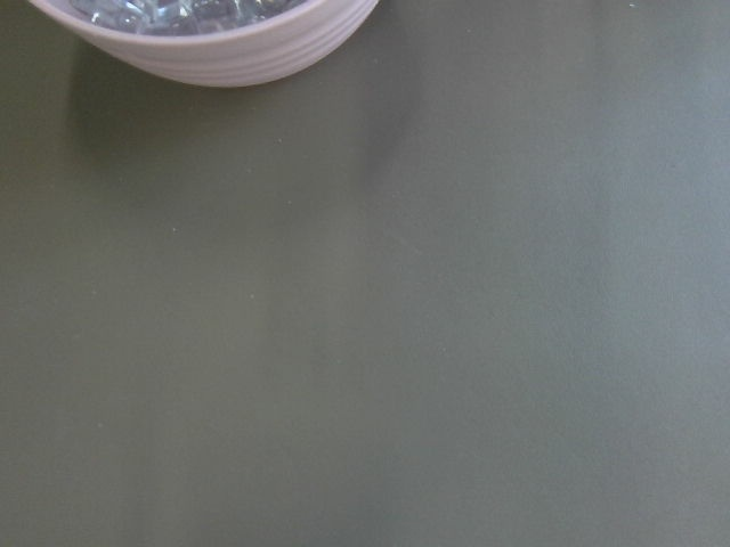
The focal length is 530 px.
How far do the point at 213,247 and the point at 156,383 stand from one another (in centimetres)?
7.6

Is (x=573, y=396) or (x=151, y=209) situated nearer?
(x=573, y=396)

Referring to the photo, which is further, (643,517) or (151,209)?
(151,209)

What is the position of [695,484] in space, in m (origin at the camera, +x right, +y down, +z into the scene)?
(0.157, 0.102, 0.251)

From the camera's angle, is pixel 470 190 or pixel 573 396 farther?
pixel 470 190

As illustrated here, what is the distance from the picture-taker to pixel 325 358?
0.270m

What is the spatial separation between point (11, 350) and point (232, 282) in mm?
121

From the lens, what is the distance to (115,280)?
282 mm

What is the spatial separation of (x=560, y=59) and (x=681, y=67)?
6.6cm

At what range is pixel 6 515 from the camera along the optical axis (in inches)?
10.32

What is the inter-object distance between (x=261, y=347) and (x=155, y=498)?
90 mm

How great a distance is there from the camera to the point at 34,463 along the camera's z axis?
266 millimetres

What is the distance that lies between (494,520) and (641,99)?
0.234 m

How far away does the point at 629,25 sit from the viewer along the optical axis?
0.296 meters

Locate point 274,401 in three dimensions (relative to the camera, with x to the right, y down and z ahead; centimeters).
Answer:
(-4.7, 6.6, 26.7)

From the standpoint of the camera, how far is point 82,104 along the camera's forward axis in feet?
0.989

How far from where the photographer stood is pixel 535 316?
0.882 ft

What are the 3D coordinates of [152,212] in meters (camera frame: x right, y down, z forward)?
(-0.117, -0.032, 0.288)

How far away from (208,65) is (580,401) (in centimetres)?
23.3

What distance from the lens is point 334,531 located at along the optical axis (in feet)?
0.834

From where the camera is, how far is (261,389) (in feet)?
0.880
